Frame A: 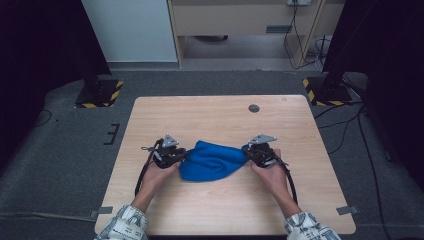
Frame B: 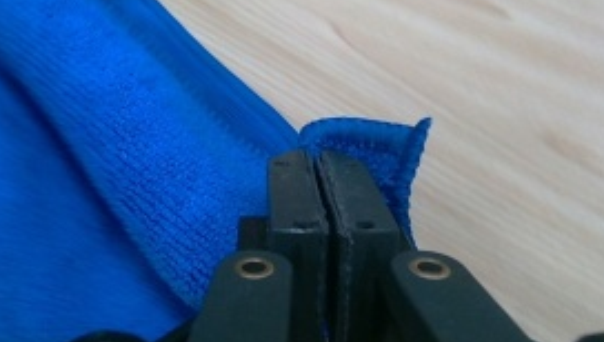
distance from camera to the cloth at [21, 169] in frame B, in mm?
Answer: 136mm.
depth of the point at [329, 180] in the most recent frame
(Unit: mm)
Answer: 96mm.
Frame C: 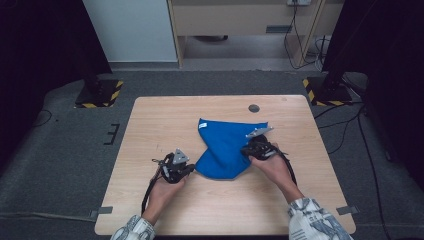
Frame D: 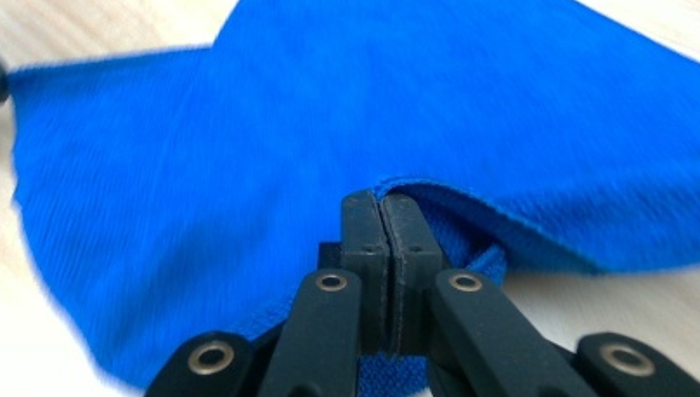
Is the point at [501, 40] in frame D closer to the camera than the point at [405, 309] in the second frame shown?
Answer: No.
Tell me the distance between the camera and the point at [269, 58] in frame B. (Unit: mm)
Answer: 190mm.
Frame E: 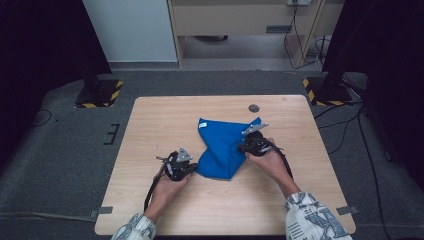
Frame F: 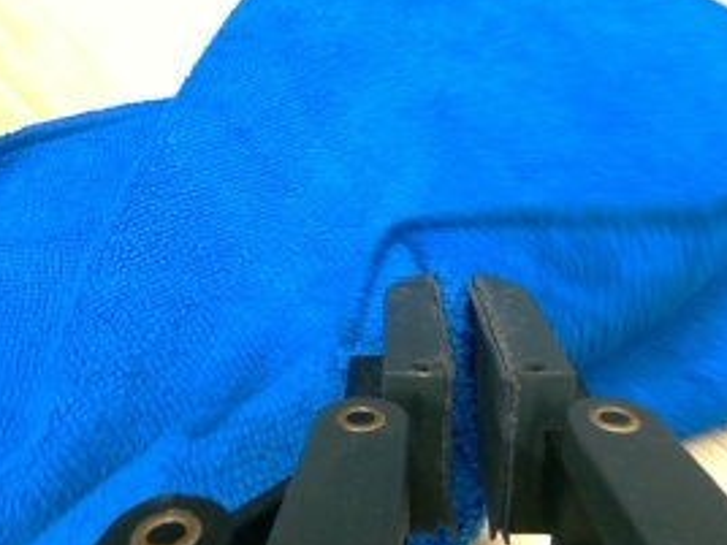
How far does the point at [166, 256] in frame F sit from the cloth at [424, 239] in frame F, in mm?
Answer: 60mm.
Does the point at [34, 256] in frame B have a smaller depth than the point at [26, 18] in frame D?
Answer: Yes.
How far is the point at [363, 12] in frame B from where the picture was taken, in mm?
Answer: 207mm.
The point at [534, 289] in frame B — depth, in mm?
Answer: 149mm.
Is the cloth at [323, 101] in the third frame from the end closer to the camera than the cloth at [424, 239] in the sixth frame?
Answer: No.
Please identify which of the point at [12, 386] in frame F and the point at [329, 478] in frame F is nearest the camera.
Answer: The point at [329, 478] in frame F.
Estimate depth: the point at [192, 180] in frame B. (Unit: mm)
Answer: 122mm.
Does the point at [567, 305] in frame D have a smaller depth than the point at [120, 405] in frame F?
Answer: No.
